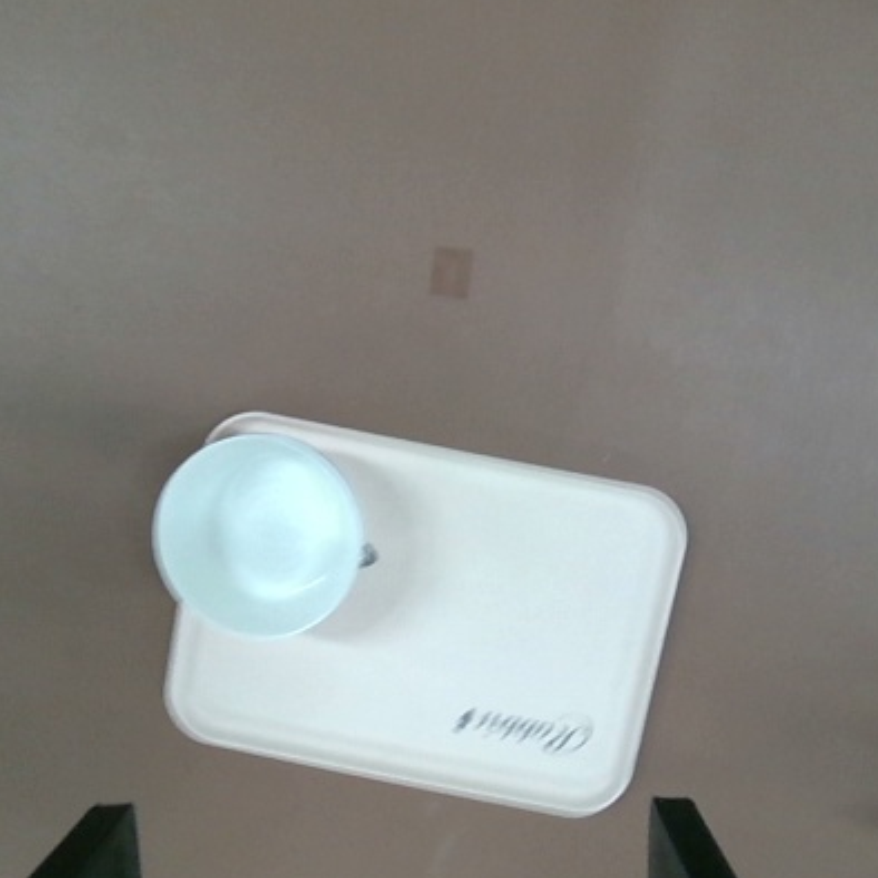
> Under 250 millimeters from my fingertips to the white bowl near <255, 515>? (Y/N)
N
